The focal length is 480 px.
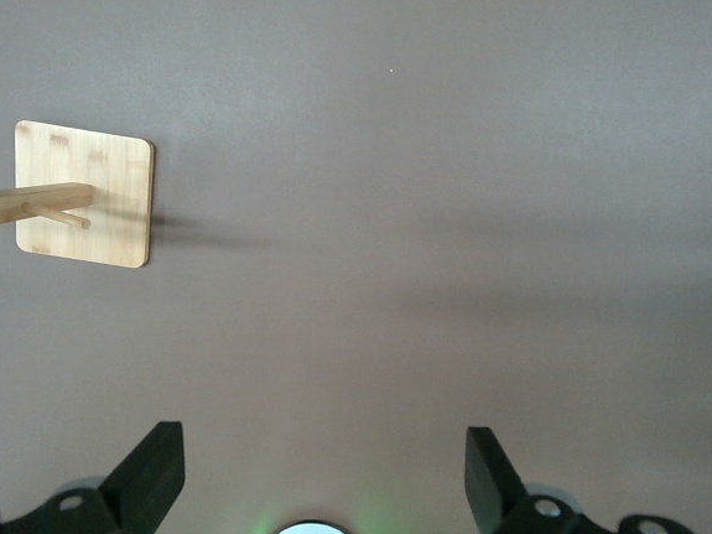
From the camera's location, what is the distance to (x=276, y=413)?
664 mm

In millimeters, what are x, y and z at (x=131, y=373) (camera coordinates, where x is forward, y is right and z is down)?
(649, -305, 145)

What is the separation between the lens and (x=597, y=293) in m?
0.63

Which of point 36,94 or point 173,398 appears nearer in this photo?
point 36,94

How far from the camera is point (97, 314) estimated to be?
629mm

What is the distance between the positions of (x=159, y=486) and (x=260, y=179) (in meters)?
0.49

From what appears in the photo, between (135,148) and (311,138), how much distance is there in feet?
0.69

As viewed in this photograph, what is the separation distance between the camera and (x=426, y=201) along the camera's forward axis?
600mm

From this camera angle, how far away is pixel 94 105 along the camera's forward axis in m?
0.57

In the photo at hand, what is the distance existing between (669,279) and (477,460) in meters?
0.62

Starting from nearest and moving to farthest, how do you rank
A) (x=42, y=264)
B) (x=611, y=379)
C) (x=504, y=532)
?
1. (x=504, y=532)
2. (x=42, y=264)
3. (x=611, y=379)

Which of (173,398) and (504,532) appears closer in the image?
(504,532)

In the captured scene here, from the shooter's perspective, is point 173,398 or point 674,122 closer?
point 674,122

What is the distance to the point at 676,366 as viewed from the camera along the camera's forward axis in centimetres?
65.3

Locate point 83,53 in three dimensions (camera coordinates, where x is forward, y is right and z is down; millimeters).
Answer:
(558, -318, -249)

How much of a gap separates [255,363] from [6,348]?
33.6cm

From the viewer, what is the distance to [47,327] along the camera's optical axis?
63.3cm

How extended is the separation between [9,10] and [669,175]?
0.81 meters

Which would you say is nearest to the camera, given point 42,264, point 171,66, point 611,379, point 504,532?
point 504,532

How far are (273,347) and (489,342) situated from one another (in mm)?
290

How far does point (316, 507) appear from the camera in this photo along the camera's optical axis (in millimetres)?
699

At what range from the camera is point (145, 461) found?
125 mm

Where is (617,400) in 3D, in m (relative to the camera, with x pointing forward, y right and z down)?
(0.664, 0.365, 0.187)
